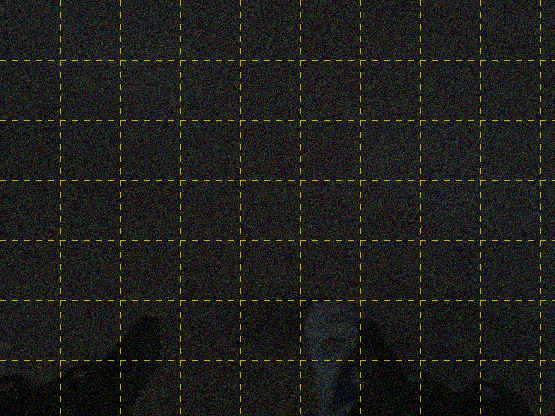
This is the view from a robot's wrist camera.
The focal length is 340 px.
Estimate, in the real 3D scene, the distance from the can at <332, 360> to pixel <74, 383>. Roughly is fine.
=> They're about 31 centimetres apart.
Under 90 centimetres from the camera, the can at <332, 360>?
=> Yep
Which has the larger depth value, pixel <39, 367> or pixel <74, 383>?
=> Looks like pixel <39, 367>.
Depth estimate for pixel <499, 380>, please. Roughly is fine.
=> It's 54 centimetres away.
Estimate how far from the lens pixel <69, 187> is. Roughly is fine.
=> Around 45 centimetres.
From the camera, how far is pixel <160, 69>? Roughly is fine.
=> Roughly 42 centimetres.
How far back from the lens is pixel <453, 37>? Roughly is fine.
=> 42 centimetres from the camera.
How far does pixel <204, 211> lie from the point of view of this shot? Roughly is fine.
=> 46 centimetres.
